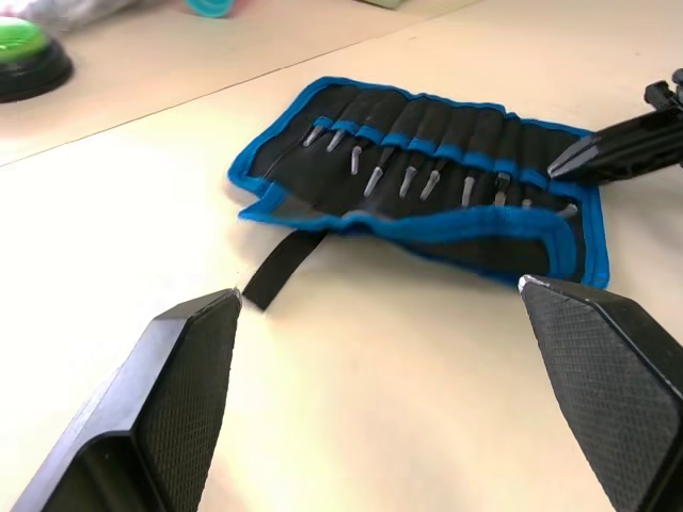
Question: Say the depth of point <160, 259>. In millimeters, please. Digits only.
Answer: 213

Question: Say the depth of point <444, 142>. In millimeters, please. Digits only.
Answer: 279

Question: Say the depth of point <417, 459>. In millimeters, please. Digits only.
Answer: 153

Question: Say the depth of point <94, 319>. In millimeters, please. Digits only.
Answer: 188

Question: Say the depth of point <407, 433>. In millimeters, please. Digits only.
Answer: 160

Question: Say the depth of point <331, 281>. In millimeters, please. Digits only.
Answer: 210

